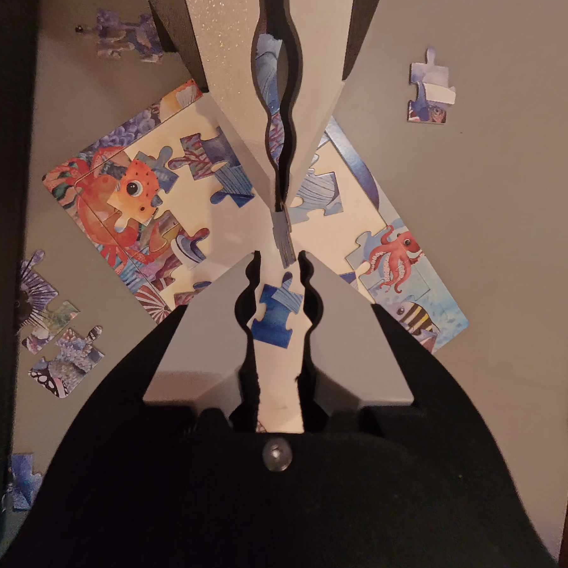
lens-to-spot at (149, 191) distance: 19.5 centimetres
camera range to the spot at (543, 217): 23.5 centimetres
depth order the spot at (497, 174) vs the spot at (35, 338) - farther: The spot at (497, 174)
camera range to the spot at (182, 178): 19.9 centimetres
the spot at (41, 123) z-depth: 18.4 centimetres
